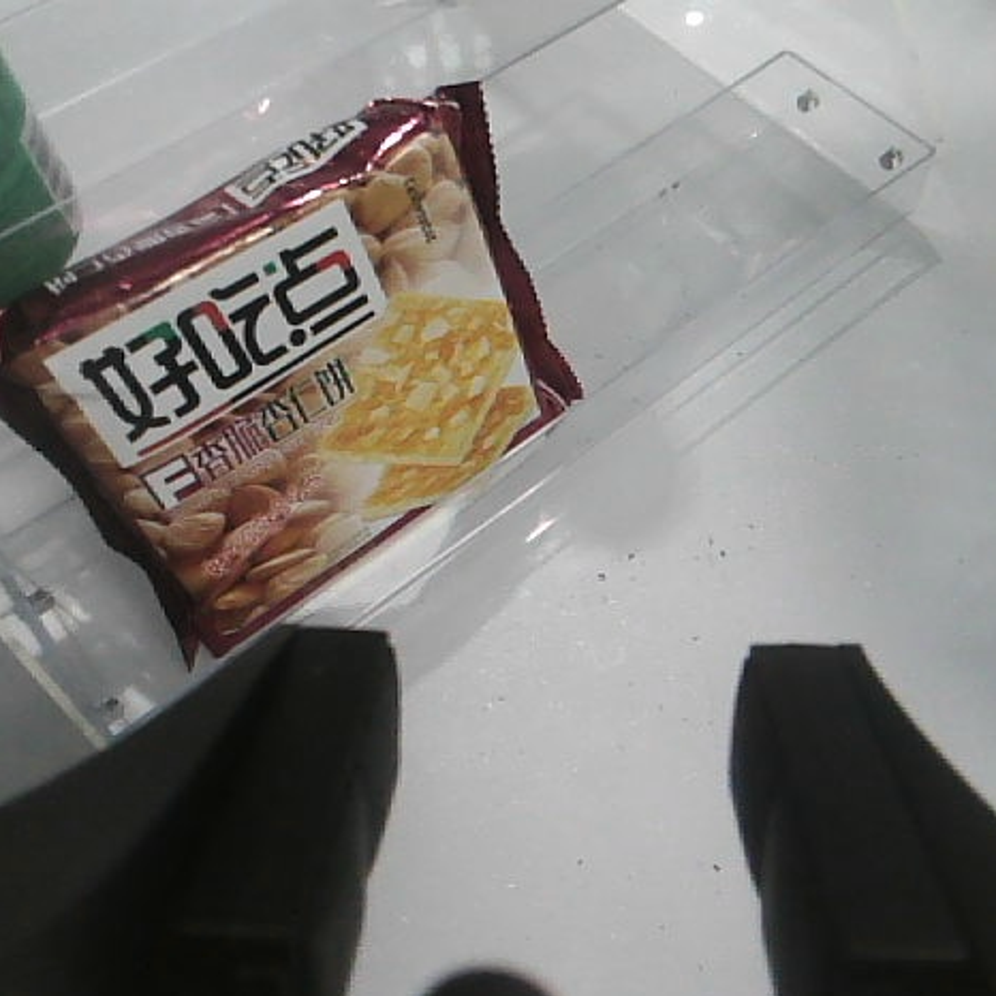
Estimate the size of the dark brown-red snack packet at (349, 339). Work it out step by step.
Physical span ≈ 13.4 cm
Endpoints: (85, 497), (511, 243)
Span in the image = √((511 − 85)² + (497 − 243)²) = 496 px
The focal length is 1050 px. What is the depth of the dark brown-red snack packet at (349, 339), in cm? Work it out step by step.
Distance from the camera = focal length × physical span / span in the image = 1050 × 13.4 / 496 = 28.4 cm
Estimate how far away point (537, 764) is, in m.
0.314
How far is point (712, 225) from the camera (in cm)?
42.5
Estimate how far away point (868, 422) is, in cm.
37.5
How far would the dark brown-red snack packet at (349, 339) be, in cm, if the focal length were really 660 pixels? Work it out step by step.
Distance from the camera = focal length × physical span / span in the image = 660 × 13.4 / 496 = 17.8 cm
